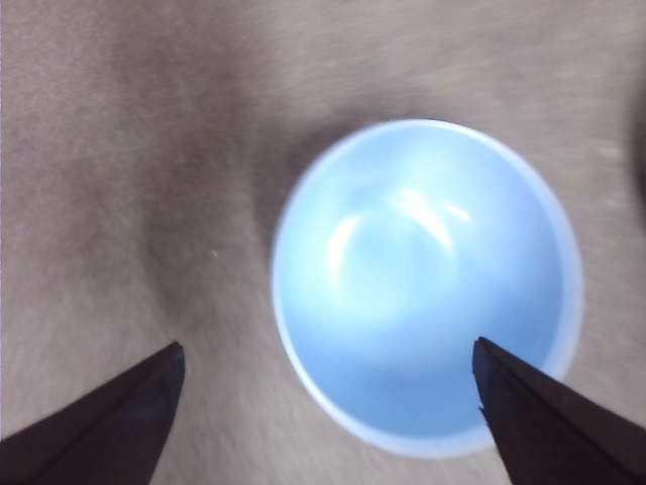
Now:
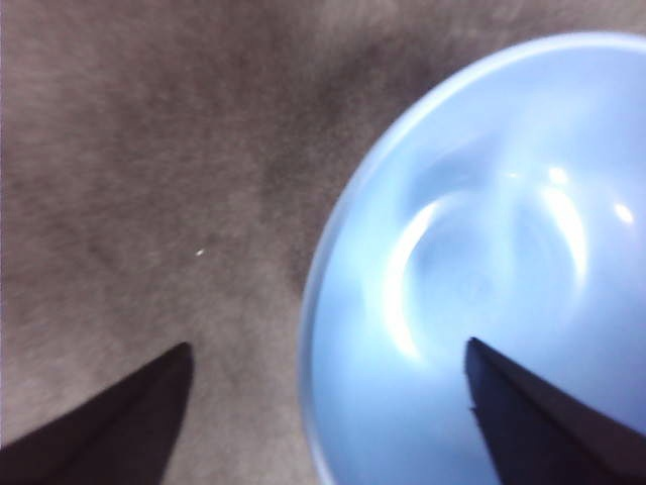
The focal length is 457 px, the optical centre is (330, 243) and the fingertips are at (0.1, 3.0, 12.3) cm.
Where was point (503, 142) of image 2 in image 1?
[390, 179]
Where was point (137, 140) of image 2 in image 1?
[179, 186]
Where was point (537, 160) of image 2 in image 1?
[412, 189]
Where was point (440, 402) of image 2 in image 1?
[373, 341]
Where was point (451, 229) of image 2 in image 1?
[367, 232]
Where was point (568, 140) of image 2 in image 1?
[426, 176]
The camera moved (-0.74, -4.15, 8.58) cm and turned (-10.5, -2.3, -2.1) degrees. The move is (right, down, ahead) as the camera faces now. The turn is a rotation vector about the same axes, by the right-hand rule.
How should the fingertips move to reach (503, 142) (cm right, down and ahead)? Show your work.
Match in image 1: (390, 179)
Lens distortion: small
Corrected for the turn = (390, 179) rotated by (10.5, 2.3, 2.1) degrees = (416, 92)
Disparity in x = 416 − 503 = -87 px
Pixels from centre = 416 − 330 = 86 px
Depth = (focal length × move right − pixels from centre × move ahead) ÷ disparity = (457 × (-0.74) − 86 × 8.58) ÷ (-87) = (-338.18 − 737.88) ÷ (-87) = -1076.06 ÷ (-87) = 12.4 cm
Right of the camera = (x − centre x) × depth ÷ focal length = (503 − 330) × 12.4 ÷ 457 = 4.7 cm
Down from the camera = (y − centre y) × depth ÷ focal length = (142 − 243) × 12.4 ÷ 457 = -2.7 cm
Offset = (right, down, depth) − fingertips = (4.7, -2.7, 12.4) − (0.1, 3.0, 12.3) = (4.6, -5.7, 0.1) cm
Is that point where the fingertips would close? no
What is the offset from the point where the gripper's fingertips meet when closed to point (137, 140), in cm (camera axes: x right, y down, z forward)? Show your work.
Match in image 1: (179, 186)
Lens distortion: small
Corrected for the turn = (179, 186) rotated by (10.5, 2.3, 2.1) degrees = (197, 94)
Disparity in x = 197 − 137 = 60 px
Pixels from centre = 197 − 330 = -133 px
Depth = (focal length × move right − pixels from centre × move ahead) ÷ disparity = (457 × (-0.74) − (-133) × 8.58) ÷ 60 = (-338.18 − (-1141.14)) ÷ 60 = 802.96 ÷ 60 = 13.4 cm
Right of the camera = (x − centre x) × depth ÷ focal length = (137 − 330) × 13.4 ÷ 457 = -5.7 cm
Down from the camera = (y − centre y) × depth ÷ focal length = (140 − 243) × 13.4 ÷ 457 = -3.0 cm
Offset = (right, down, depth) − fingertips = (-5.7, -3.0, 13.4) − (0.1, 3.0, 12.3) = (-5.8, -6.0, 1.1) cm
Is that point where the fingertips would close? no
